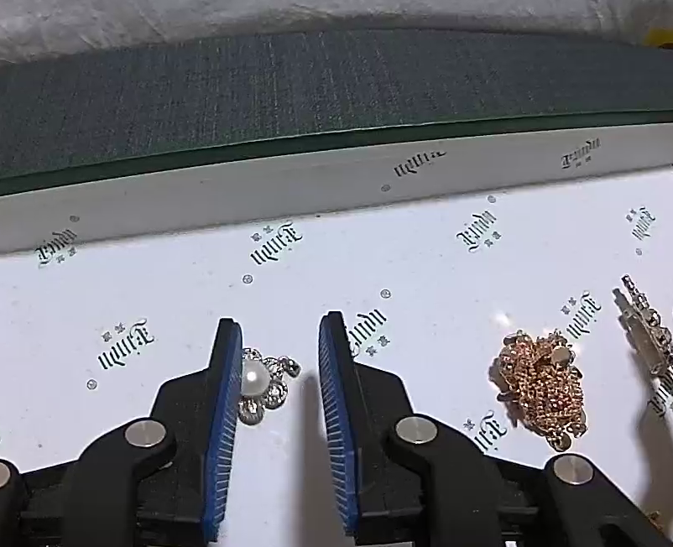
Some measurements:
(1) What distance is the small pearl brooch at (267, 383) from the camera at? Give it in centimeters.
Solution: 14.5 cm
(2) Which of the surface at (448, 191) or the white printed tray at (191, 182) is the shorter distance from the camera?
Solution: the white printed tray at (191, 182)
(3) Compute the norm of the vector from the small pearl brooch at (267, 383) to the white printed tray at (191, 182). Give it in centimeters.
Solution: 6.6 cm
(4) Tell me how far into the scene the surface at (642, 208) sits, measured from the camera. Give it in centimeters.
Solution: 19.2 cm
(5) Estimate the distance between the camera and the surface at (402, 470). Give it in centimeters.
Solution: 7.7 cm
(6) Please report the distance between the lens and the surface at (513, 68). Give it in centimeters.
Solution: 27.3 cm
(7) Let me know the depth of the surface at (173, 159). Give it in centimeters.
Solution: 14.6 cm
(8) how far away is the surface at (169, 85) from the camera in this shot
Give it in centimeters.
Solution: 24.4 cm
